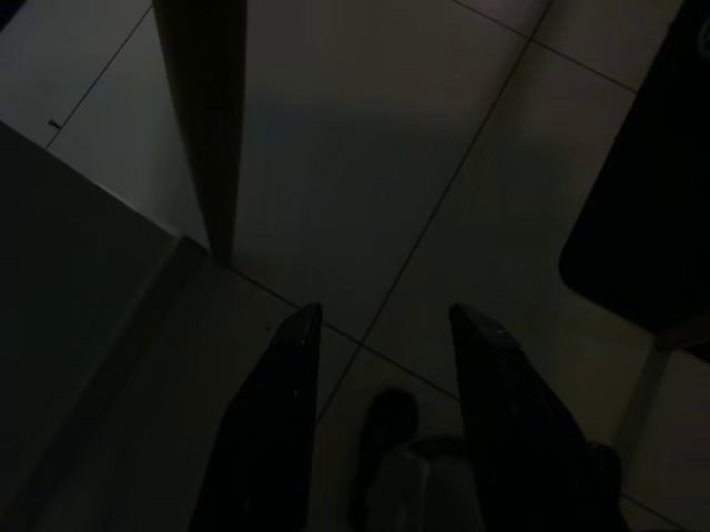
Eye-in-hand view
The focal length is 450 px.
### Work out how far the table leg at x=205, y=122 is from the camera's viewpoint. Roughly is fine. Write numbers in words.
Thirty centimetres

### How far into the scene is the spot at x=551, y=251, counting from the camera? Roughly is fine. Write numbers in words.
Sixty-seven centimetres

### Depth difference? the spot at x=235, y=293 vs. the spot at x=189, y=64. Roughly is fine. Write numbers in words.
Forty-one centimetres

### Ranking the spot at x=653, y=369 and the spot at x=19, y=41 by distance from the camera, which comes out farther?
The spot at x=19, y=41

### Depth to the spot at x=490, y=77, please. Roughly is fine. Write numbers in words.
Seventy-two centimetres

